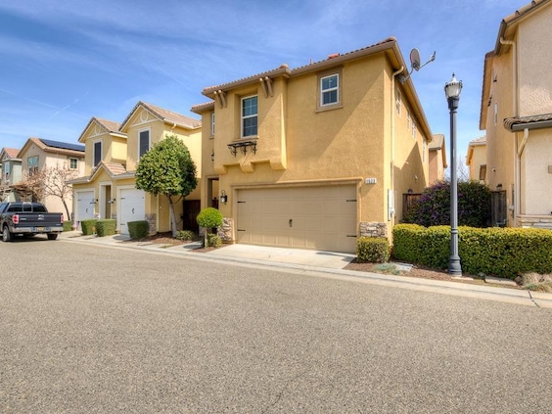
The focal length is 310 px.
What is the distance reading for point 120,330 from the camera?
4346 millimetres

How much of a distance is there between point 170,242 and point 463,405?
1355 centimetres

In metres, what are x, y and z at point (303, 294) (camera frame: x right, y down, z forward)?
(0.58, 1.80, 6.36)

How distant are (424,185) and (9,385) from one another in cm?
2047

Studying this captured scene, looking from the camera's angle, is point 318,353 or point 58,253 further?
point 58,253

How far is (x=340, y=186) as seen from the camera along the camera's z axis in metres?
11.1

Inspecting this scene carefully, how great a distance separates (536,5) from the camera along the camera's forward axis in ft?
27.2

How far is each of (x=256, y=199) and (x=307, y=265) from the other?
465 cm

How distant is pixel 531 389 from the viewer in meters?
3.00

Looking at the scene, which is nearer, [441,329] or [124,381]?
[124,381]

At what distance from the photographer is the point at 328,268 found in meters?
8.89

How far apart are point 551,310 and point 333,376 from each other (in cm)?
474

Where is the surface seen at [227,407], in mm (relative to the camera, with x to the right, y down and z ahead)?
(-422, 1751, 2698)

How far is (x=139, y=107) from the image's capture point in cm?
1847

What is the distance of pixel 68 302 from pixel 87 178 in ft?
59.1

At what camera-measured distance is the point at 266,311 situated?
5.21m

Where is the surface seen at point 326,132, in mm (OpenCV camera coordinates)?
(1858, -2739, 11325)

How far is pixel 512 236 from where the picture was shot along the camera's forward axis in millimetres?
7381

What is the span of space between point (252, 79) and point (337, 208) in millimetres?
6170

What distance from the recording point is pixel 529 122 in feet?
26.3

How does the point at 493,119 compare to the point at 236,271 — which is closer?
the point at 236,271

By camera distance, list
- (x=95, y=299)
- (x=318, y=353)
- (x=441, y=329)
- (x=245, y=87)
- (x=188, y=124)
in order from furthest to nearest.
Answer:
(x=188, y=124) → (x=245, y=87) → (x=95, y=299) → (x=441, y=329) → (x=318, y=353)

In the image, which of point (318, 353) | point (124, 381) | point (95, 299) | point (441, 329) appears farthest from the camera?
point (95, 299)
